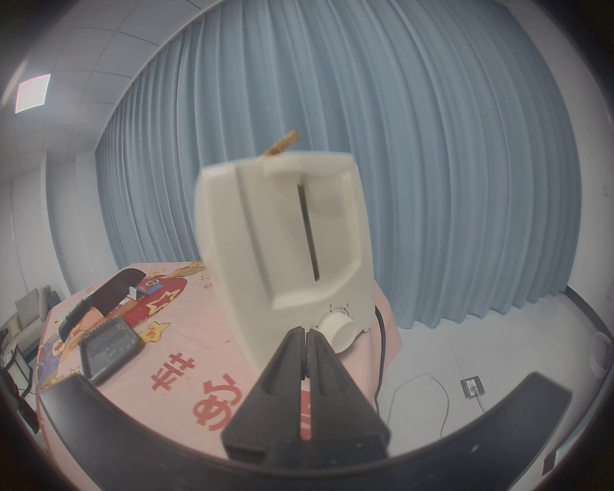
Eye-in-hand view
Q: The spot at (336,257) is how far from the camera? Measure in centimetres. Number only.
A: 11.7
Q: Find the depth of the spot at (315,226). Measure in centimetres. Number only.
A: 10.3
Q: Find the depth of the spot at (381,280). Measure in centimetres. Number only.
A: 87.6
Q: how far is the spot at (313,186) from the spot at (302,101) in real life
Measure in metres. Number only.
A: 0.918
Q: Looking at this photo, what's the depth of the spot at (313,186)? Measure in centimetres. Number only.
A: 9.9
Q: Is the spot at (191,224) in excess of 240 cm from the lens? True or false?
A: False
